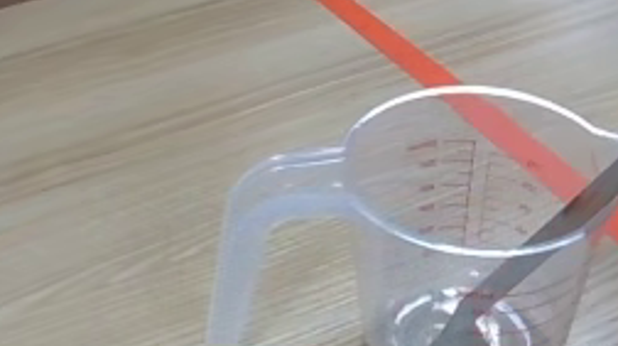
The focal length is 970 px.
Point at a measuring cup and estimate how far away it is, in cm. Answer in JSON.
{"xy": [442, 207], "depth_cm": 37.4}
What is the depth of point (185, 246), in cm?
43.6
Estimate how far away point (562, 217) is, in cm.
30.3
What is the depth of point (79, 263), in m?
0.433
